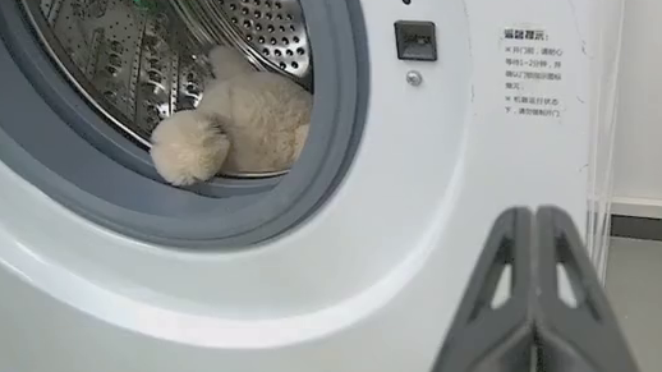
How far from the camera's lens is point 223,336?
0.54 m

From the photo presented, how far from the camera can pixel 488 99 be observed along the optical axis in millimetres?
323

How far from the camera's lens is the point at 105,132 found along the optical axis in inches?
23.66

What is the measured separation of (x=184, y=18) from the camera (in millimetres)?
689

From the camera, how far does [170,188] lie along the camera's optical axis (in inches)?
22.48

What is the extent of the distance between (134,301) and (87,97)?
177 mm

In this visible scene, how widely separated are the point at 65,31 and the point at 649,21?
2.039 ft

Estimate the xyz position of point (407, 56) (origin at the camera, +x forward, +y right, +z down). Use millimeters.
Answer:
(353, 42, -72)

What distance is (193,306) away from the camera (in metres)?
0.55

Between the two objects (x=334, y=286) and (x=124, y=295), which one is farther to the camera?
(x=124, y=295)

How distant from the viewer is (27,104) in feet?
1.85

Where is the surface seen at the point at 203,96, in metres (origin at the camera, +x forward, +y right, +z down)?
(0.630, -0.109, -0.081)

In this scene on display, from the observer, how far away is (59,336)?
61.8 cm

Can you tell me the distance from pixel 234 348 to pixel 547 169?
0.30 meters

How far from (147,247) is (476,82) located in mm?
318

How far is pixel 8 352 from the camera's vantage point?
0.67 metres

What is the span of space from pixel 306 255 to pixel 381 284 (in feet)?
0.20

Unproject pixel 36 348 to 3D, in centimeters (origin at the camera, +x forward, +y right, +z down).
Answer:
(64.5, -25.0, 14.4)

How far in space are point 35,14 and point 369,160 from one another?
0.34 metres

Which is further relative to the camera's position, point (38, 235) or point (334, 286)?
point (38, 235)
